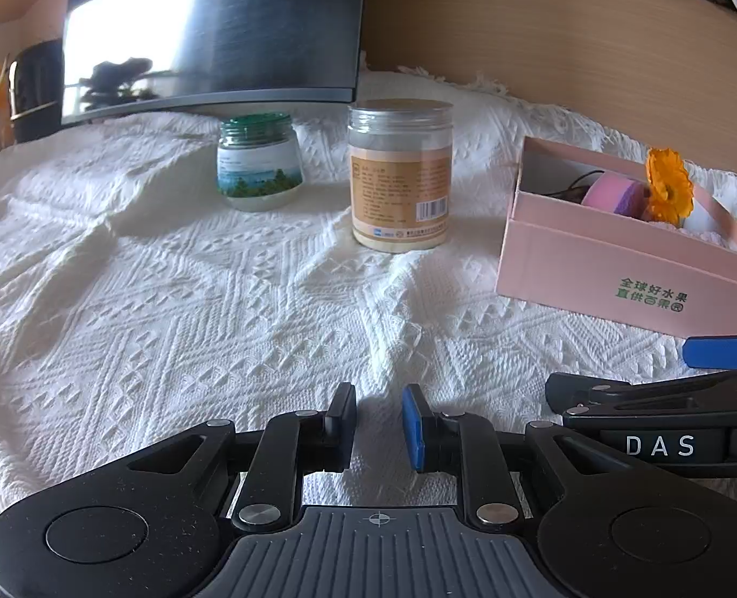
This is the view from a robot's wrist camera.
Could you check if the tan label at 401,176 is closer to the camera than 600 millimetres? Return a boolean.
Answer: True
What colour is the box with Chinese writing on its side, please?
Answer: Light pink
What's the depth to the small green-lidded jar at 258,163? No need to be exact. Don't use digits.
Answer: Three hundred twenty-five millimetres
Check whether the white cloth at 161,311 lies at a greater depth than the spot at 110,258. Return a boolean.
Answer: False
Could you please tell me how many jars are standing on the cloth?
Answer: There are two jars standing on the cloth.
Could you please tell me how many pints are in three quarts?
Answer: Six pints
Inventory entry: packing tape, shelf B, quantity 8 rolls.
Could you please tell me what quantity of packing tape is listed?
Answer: The listed quantity of packing tape is 8 rolls.
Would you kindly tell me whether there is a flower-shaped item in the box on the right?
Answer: Yes, there is a flower-shaped item in the box.
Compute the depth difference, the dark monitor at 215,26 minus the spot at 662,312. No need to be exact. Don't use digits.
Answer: Two hundred seven millimetres
